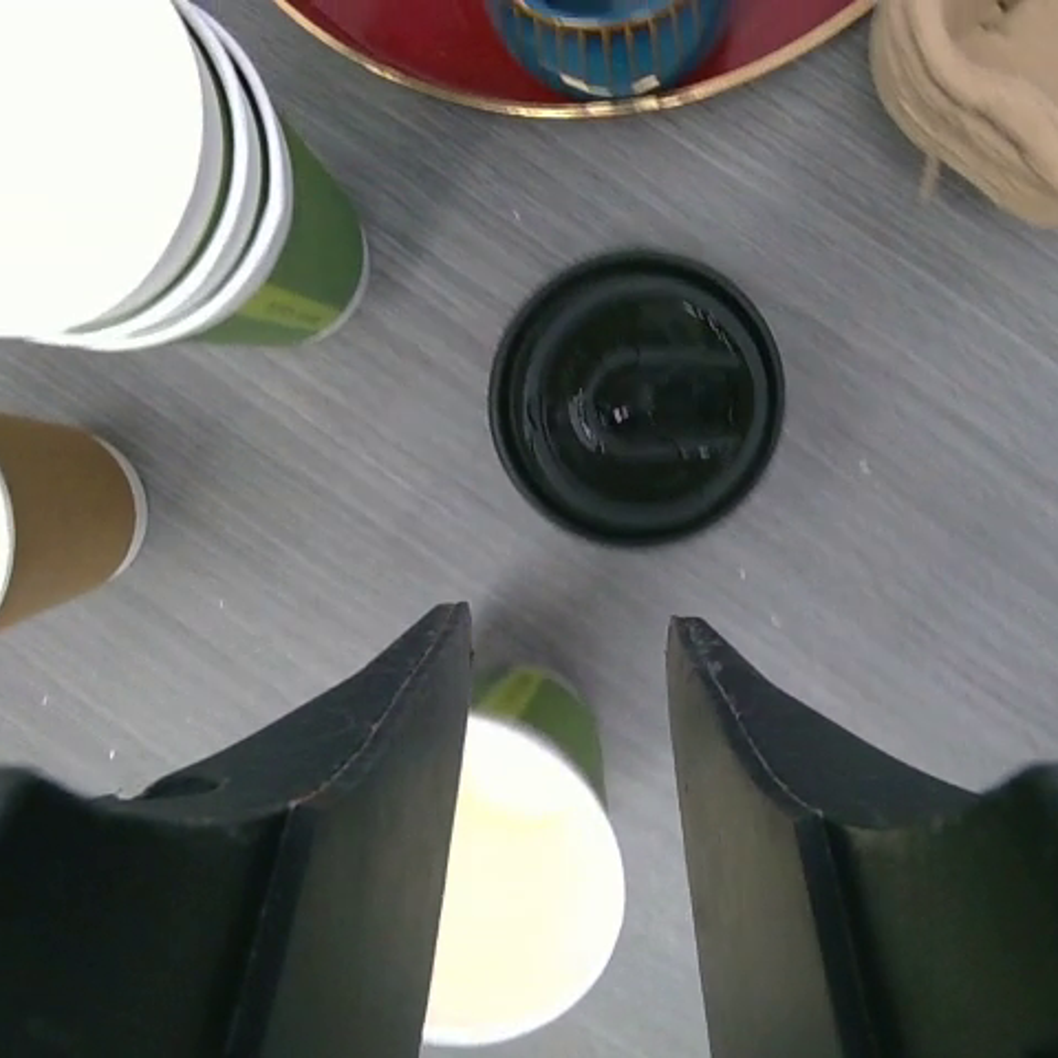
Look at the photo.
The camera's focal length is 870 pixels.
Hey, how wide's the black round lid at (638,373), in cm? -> approximately 8.5 centimeters
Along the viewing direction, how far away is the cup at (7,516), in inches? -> approximately 9.6 inches
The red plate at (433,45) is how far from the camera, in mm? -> approximately 305 millimeters
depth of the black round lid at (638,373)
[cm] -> approximately 24.5 centimeters
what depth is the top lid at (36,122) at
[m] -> approximately 0.176 meters
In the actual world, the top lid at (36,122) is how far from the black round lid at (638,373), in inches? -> approximately 6.0 inches
